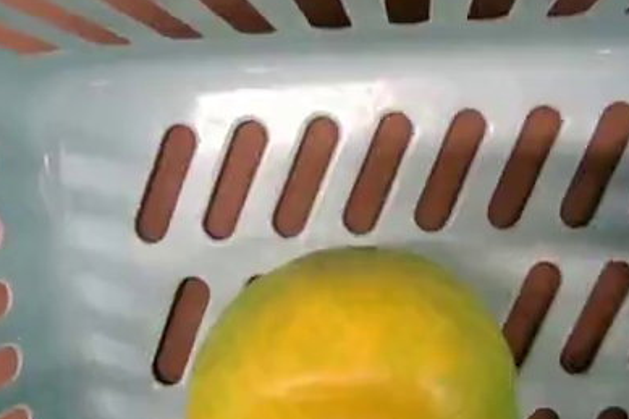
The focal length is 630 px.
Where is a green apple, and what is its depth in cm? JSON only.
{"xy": [348, 403], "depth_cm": 12.5}
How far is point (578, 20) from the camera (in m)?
0.16
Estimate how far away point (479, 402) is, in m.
0.13
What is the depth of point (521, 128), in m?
0.18
